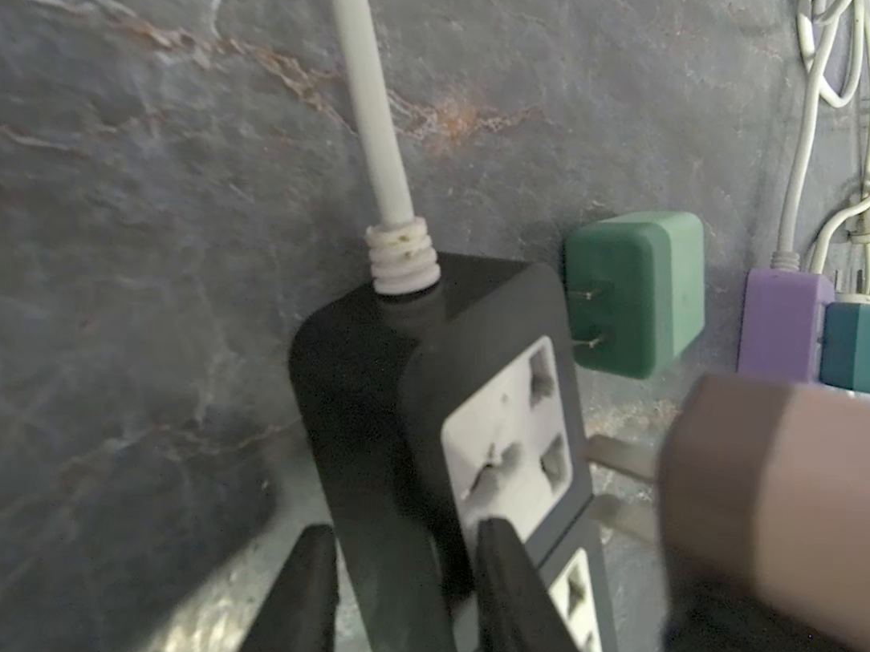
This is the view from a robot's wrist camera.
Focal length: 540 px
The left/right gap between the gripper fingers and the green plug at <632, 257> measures 2.7 inches to the right.
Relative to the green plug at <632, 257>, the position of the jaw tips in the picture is lower.
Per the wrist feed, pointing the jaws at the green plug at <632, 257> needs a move up.
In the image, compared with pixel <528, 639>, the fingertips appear higher.
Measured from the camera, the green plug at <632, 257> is 6.0 inches away.
